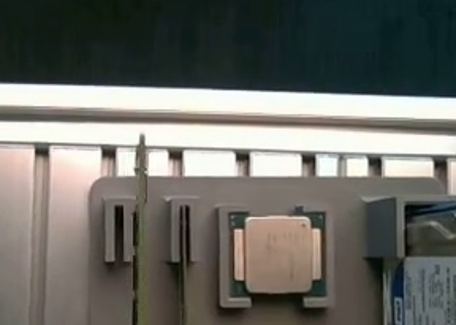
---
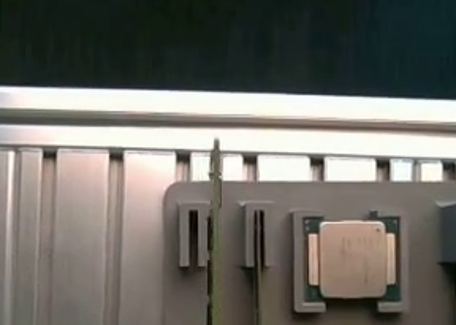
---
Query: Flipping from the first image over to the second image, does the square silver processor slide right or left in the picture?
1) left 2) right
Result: 2)
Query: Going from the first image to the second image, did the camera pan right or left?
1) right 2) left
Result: 2)
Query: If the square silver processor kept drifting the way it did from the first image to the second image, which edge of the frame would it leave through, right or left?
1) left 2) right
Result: 2)
